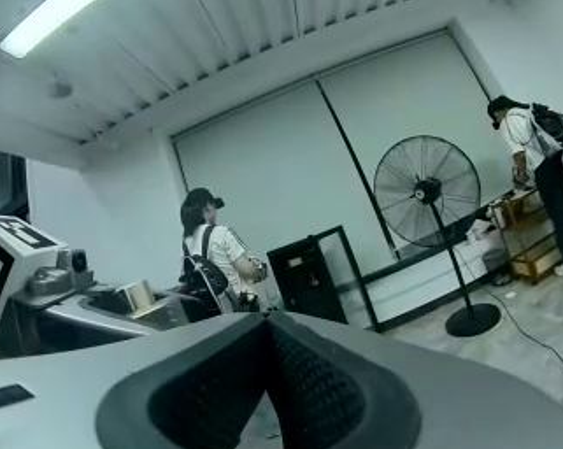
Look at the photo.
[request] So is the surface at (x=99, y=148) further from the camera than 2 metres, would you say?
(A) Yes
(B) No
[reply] (A) Yes
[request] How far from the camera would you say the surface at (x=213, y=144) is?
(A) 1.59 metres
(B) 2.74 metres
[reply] (B) 2.74 metres
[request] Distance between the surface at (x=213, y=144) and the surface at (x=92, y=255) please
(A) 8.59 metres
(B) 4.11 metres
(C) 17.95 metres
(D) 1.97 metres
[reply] (D) 1.97 metres
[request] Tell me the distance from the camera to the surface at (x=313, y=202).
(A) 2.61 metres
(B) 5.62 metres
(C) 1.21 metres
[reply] (A) 2.61 metres
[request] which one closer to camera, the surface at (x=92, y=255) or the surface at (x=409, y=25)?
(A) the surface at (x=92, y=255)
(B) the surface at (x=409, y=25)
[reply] (B) the surface at (x=409, y=25)
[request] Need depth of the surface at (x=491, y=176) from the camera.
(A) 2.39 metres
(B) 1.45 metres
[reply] (A) 2.39 metres
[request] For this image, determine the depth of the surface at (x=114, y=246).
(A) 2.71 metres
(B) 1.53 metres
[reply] (A) 2.71 metres
